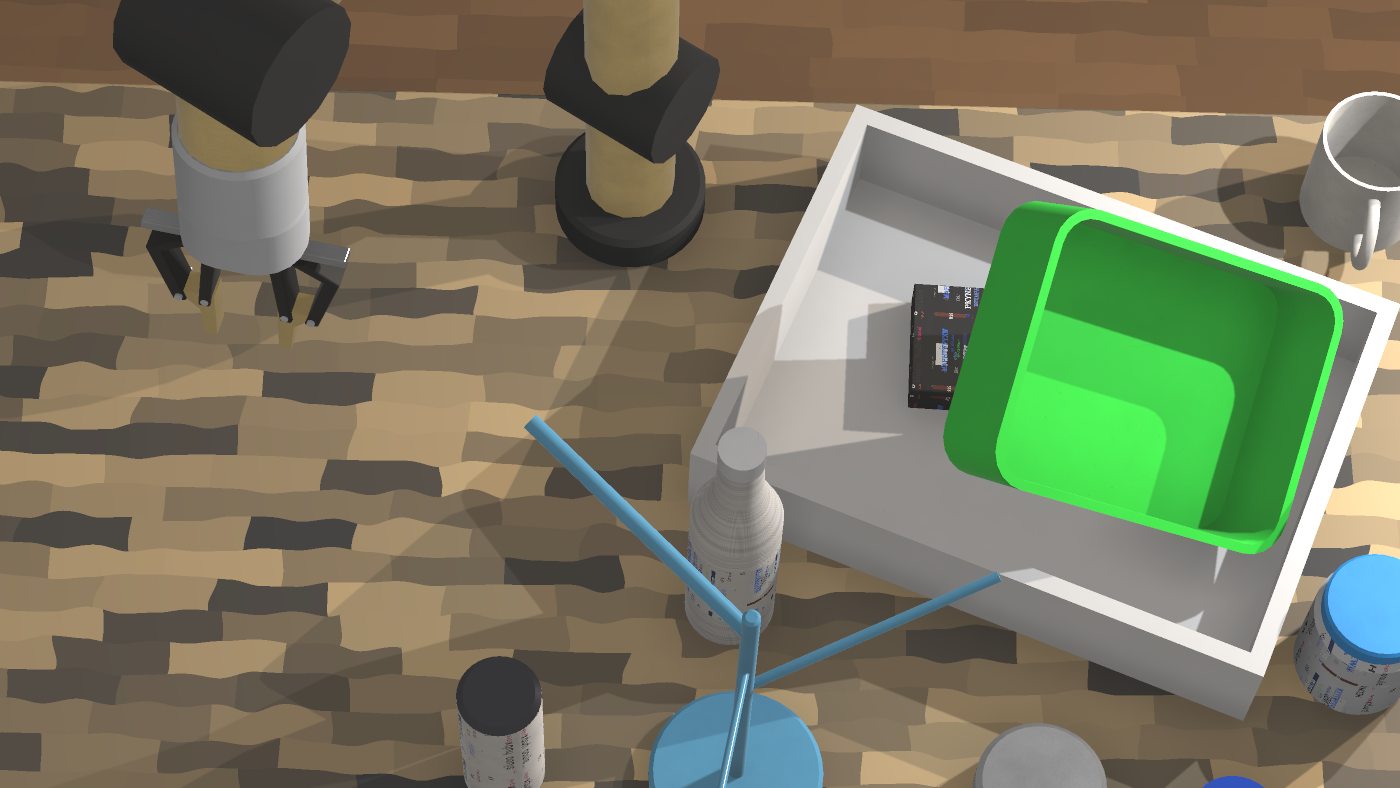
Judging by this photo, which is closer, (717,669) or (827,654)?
(827,654)

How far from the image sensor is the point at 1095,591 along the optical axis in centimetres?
217.8

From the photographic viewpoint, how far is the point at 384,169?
232.2cm

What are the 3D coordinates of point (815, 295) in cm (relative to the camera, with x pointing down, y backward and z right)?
(-7.0, -228.0, 8.2)

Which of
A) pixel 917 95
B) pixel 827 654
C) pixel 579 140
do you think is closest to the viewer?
pixel 827 654

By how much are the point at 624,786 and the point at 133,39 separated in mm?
698

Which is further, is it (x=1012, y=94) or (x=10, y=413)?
(x=1012, y=94)

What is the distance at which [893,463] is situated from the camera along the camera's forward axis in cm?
221.9

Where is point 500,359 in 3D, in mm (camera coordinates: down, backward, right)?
(-24, -2252, -139)

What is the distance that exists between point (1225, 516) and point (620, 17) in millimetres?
538

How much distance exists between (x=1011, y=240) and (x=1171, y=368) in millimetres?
163

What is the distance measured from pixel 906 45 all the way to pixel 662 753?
1.466m

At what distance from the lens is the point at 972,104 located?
338.5cm

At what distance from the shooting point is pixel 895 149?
2.274 m

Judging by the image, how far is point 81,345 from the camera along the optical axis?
7.378 feet

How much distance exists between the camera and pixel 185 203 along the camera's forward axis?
5.601 ft

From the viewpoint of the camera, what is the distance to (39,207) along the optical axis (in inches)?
90.54

